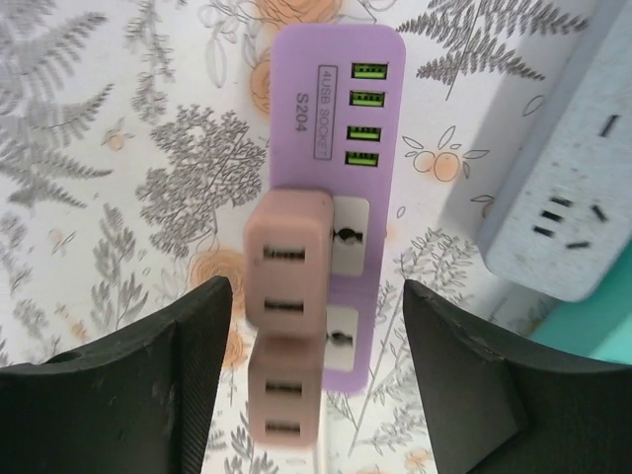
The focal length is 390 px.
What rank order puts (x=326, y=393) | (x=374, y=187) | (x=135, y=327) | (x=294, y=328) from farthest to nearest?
(x=326, y=393) → (x=374, y=187) → (x=294, y=328) → (x=135, y=327)

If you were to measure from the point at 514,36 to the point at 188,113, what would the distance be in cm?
14.5

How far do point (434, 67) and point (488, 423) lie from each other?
0.14 meters

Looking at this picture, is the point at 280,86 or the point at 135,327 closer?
the point at 135,327

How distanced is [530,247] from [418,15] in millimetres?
103

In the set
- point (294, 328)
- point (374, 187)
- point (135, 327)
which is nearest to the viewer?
point (135, 327)

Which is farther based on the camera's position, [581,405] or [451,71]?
[451,71]

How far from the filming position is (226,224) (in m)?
0.20

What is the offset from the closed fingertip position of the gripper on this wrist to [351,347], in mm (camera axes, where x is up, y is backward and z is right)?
(-31, -27, 16)

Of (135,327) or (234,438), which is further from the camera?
(234,438)

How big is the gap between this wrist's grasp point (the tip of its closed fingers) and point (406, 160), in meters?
0.07

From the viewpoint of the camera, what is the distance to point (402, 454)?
9.14 inches

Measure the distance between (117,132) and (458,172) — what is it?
6.59 inches

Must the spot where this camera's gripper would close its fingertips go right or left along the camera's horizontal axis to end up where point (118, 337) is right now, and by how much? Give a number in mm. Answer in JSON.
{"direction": "left", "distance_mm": 46}

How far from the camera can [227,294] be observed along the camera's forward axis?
14.3cm

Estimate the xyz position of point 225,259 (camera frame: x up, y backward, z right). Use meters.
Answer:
(-0.011, -0.208, -0.047)

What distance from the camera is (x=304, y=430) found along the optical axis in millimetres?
138

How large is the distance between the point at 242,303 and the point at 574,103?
17.5cm

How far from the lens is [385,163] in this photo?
0.480 ft

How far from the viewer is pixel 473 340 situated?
3.35 inches

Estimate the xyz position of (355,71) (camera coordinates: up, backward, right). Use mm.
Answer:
(59, -137, 16)

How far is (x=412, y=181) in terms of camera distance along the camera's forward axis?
0.579 ft

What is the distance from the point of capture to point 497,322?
192mm

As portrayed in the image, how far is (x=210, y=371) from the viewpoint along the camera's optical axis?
4.79 inches

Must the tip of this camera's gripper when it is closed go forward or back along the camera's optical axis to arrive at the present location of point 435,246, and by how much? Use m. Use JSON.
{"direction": "forward", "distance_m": 0.035}

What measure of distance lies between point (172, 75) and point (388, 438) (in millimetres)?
231

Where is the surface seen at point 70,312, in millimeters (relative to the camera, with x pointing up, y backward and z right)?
(-47, -241, -152)
